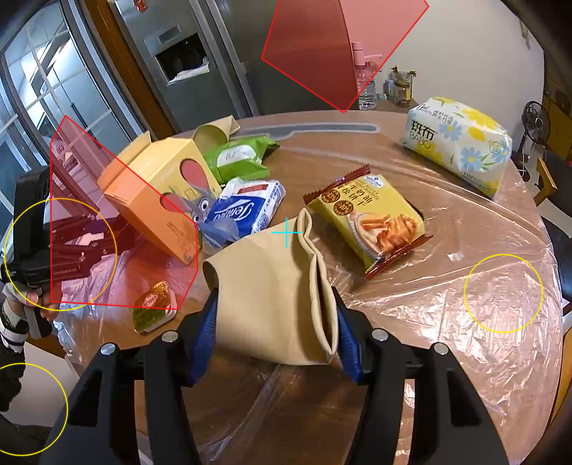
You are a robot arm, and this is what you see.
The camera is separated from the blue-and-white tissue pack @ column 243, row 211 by 17 cm.
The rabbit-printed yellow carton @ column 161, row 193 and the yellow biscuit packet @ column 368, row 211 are 15 cm apart.
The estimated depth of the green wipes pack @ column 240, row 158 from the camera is 20 cm.
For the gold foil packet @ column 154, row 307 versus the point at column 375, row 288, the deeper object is the gold foil packet @ column 154, row 307.
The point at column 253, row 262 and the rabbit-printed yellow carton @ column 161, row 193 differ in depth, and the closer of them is the point at column 253, row 262.
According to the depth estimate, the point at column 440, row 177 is 17 cm from the camera.
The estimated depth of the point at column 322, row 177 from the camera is 21 cm.
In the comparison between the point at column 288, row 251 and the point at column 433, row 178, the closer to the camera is the point at column 288, row 251.
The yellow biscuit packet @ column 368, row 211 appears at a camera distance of 14 cm.
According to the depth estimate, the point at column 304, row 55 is 60 cm from the camera.
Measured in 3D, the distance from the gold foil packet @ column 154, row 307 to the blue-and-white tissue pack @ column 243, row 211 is 11 cm.
